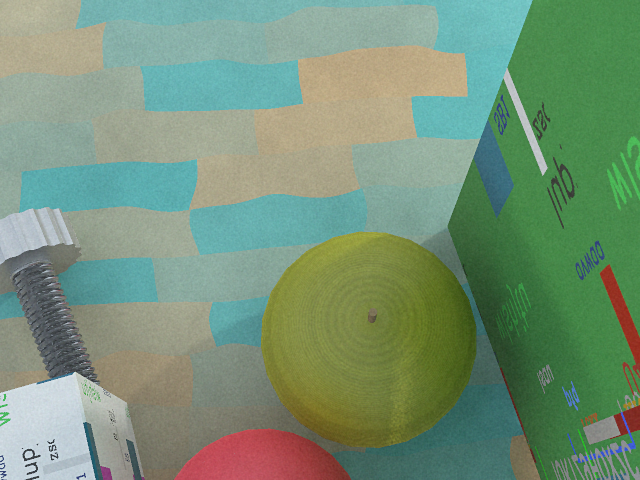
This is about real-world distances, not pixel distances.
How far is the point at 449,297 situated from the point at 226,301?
0.314 feet

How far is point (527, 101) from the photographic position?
0.243 meters

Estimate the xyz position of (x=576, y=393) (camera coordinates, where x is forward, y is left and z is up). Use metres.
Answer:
(0.279, -0.071, -0.042)

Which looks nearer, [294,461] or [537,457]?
[294,461]

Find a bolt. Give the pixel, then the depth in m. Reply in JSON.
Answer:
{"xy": [32, 274], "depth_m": 0.354}

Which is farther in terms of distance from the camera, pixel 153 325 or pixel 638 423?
pixel 153 325

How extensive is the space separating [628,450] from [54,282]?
0.205 m

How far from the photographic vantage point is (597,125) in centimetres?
20.4

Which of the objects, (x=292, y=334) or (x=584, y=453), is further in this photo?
(x=292, y=334)

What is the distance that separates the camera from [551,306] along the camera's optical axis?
0.909 feet

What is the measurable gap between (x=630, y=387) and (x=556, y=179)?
0.051 meters

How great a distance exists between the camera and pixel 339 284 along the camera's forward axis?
0.313m

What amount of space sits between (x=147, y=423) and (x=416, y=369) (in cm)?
11.1

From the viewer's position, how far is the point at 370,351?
0.306 meters

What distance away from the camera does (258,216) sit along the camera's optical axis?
0.386 m

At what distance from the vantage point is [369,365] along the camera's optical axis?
306mm

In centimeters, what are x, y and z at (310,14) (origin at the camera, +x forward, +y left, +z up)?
(41.0, 0.4, 9.1)

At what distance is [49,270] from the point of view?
14.14 inches
